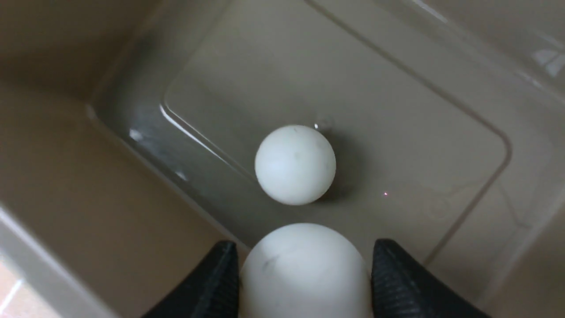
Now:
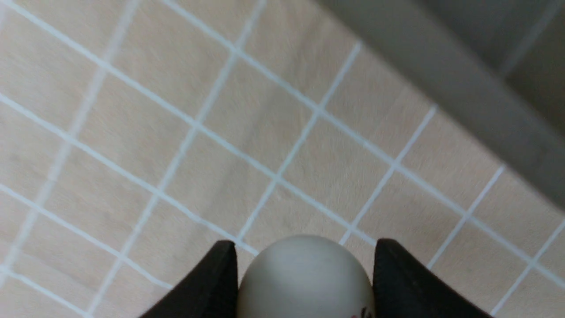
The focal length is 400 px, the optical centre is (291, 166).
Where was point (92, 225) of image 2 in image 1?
out of view
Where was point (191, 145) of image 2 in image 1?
out of view
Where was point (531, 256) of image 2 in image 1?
out of view
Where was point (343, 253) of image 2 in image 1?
moved
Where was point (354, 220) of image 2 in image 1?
out of view
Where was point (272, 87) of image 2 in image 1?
out of view
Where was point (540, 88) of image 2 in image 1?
out of view
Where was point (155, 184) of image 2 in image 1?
out of view
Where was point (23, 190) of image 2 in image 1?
out of view
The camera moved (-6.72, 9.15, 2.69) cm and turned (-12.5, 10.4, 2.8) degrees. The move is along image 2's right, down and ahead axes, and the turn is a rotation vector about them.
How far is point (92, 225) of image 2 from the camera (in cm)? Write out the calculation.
Match in image 1: out of view, so can't triangulate
Estimated depth ≈ 20.7 cm
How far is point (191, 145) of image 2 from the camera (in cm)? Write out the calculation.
Match in image 1: out of view, so can't triangulate
Estimated depth ≈ 19.9 cm
